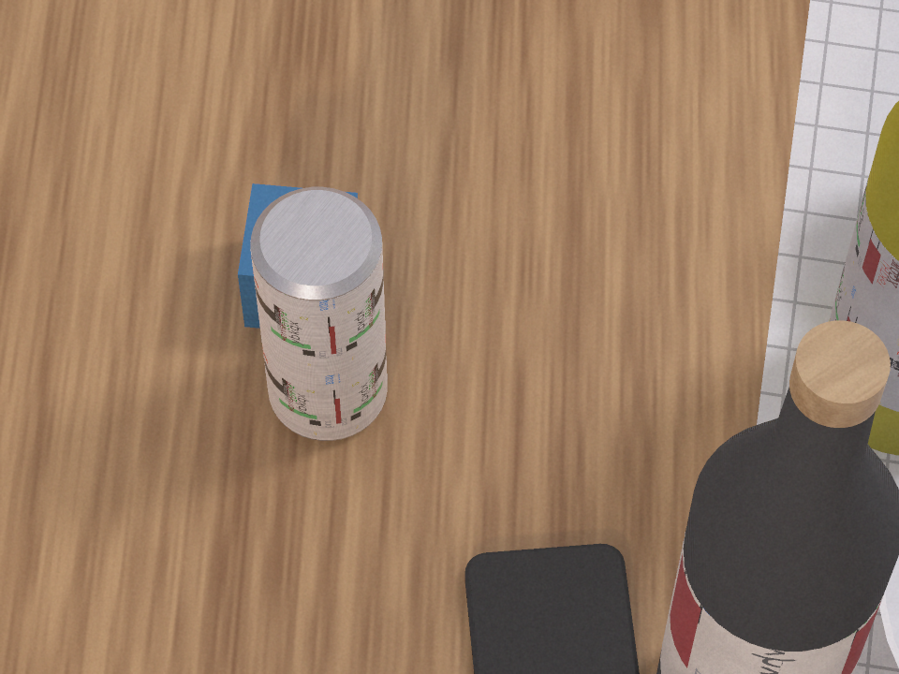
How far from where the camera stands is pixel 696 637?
96.5 cm

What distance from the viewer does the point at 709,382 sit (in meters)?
1.16

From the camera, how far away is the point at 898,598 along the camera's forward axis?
1066 millimetres

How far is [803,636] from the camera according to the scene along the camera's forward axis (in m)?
0.92

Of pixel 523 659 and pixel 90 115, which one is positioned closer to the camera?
pixel 523 659

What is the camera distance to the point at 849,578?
895 millimetres

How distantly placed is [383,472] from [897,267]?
252 millimetres

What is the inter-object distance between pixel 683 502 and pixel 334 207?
212 millimetres

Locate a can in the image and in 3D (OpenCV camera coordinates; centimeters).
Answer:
(321, 312), at (-5.1, -1.0, 103.4)

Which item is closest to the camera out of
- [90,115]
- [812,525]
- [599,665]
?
[812,525]

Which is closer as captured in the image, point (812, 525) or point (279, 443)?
point (812, 525)

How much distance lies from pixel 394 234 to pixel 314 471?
0.414 ft

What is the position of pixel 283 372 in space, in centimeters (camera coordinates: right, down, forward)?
(-7.0, 1.5, 109.1)

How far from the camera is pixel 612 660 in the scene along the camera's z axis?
108.2cm

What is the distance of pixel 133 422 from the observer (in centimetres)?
114.4

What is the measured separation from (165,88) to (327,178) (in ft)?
0.31

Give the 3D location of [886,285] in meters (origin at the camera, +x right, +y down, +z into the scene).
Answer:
(0.175, -0.020, 1.031)

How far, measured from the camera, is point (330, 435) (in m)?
1.13
